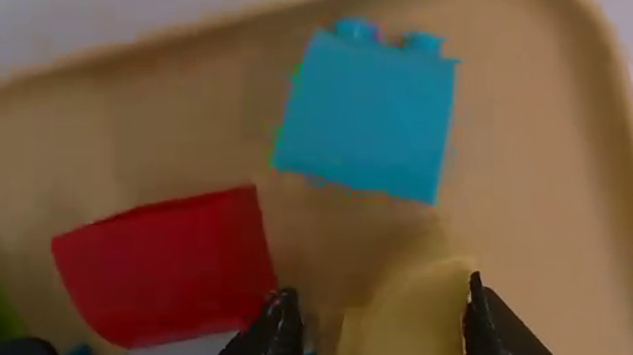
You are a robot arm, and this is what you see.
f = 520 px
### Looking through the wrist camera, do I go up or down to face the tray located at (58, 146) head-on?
Up.

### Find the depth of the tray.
0.129 m.

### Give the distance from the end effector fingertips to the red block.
0.045 m.

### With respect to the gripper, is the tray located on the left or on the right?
Left.

